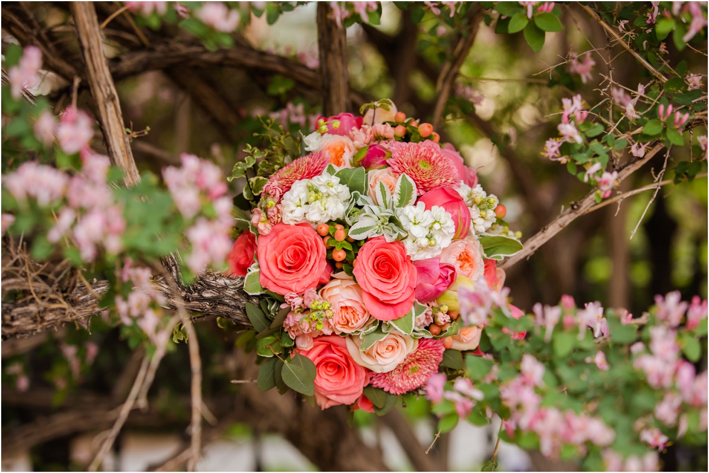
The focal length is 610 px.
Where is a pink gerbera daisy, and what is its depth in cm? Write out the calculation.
Pixel: (412, 368)
Edge pixels: (383, 388), (443, 347)
Size in the image = √((443 - 383)² + (388 - 347)²) = 73 px
Physical size ≈ 6.7 cm
Distance from the camera = focal length · physical size / size in the image = 610 · 6.7 / 73 = 56.0 cm
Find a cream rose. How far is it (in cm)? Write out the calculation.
Pixel: (382, 352)
Edge pixels: (350, 355), (418, 345)
Size in the image = √((418 - 350)² + (355 - 345)²) = 69 px
Physical size ≈ 6.0 cm
Distance from the camera = focal length · physical size / size in the image = 610 · 6.0 / 69 = 53.0 cm
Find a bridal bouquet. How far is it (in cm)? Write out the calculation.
Pixel: (366, 259)
Edge pixels: (330, 405), (400, 113)
Size in the image = √((400 - 330)² + (405 - 113)²) = 300 px
Physical size ≈ 27.0 cm
Distance from the camera = focal length · physical size / size in the image = 610 · 27.0 / 300 = 54.9 cm
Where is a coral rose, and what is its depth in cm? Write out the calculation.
Pixel: (386, 278)
Edge pixels: (377, 237), (393, 319)
Size in the image = √((393 - 377)² + (319 - 237)²) = 84 px
Physical size ≈ 7.1 cm
Distance from the camera = focal length · physical size / size in the image = 610 · 7.1 / 84 = 51.6 cm
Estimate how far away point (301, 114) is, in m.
0.801
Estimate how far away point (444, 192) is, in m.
0.540
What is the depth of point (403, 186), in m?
0.531
